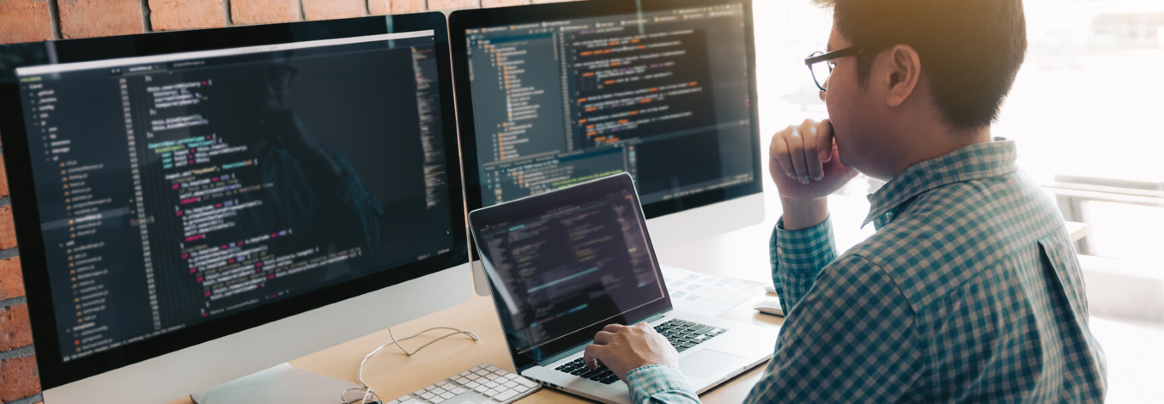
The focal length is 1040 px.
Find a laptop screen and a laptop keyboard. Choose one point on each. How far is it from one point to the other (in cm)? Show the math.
Laptop screen: pixel (568, 261), depth ≈ 147.1 cm
Laptop keyboard: pixel (667, 330), depth ≈ 150.9 cm
Gap in the image plane ≈ 17.6 cm
Depth gap = 150.9 − 147.1 = 3.8 cm
Straight-line distance = √(gap in the image plane² + depth gap²) = √(17.6² + 3.8²) = 18.0 cm
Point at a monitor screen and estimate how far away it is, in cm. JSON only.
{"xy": [232, 180], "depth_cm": 124.4}
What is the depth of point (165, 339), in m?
1.223
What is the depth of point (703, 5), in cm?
168.6
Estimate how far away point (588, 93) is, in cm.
160.1
